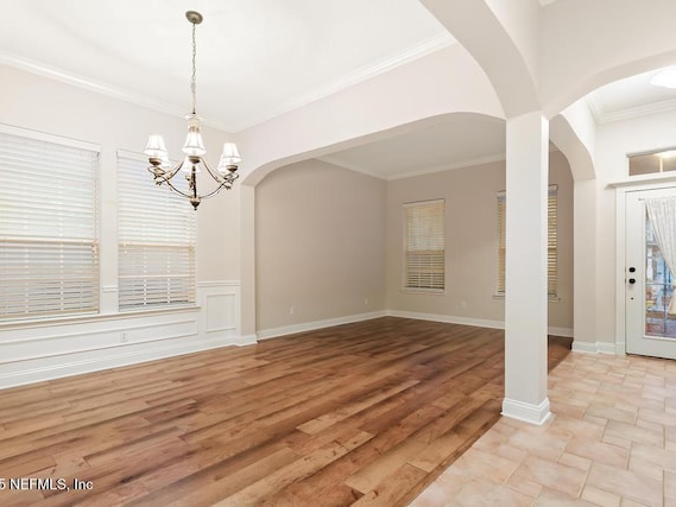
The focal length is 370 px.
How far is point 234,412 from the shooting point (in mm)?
3012

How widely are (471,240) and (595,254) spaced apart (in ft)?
7.44

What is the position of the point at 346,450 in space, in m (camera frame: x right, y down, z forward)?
(0.05, 1.28, 2.40)

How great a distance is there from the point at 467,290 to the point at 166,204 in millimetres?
5329

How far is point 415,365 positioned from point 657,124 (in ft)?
13.6

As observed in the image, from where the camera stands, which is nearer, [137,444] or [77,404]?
[137,444]

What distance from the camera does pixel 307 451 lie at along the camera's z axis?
2.39m

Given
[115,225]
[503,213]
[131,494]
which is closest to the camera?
[131,494]

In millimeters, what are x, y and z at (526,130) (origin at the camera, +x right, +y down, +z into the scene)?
(1462, -956, 2852)

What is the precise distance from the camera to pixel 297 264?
645cm

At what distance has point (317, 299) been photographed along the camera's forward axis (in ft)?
22.3

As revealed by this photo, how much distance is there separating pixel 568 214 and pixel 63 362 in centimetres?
714

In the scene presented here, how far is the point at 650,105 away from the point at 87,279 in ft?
22.6

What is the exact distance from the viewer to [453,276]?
23.6 feet

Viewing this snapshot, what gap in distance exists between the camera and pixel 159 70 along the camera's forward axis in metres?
3.82

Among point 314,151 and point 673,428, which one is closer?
point 673,428

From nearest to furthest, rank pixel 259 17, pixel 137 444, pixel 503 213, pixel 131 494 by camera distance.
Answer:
pixel 131 494, pixel 137 444, pixel 259 17, pixel 503 213

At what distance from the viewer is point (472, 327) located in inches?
266

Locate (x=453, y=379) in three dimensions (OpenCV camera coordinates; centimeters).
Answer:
(120, 131, 384)

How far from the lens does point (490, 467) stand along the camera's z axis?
221cm

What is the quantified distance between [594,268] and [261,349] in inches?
183

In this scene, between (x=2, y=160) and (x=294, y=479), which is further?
(x=2, y=160)

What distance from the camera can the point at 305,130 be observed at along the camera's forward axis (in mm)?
4498
